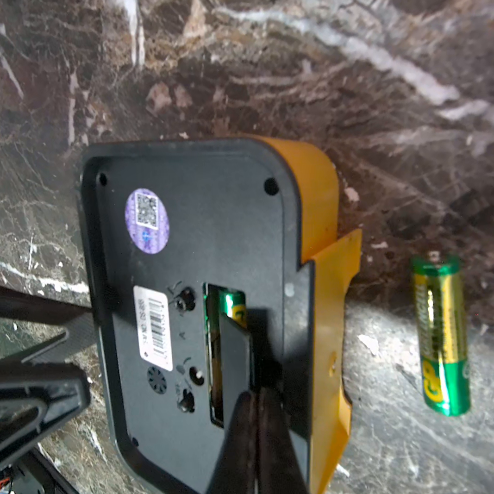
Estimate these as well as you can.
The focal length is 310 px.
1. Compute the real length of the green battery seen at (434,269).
5.0 centimeters
